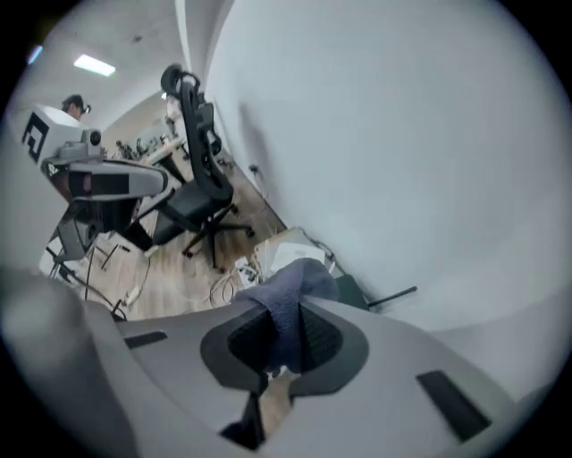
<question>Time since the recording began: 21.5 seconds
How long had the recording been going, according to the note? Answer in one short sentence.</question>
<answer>The recording had been going for 21.5 seconds.</answer>
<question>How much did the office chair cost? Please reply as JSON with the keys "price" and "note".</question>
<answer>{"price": null, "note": "The photo doesn't show what the chair cost."}</answer>
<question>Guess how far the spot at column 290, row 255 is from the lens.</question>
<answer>477 mm</answer>
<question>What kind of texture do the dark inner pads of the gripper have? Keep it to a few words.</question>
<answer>Fine ridges or a grid</answer>
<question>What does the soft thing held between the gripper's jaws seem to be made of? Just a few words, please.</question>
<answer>Fabric, perhaps terry cloth</answer>
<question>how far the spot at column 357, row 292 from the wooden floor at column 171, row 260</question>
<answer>1469 mm</answer>
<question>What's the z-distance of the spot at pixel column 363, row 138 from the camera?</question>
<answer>207 mm</answer>
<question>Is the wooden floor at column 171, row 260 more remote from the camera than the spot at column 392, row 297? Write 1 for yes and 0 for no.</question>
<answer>1</answer>
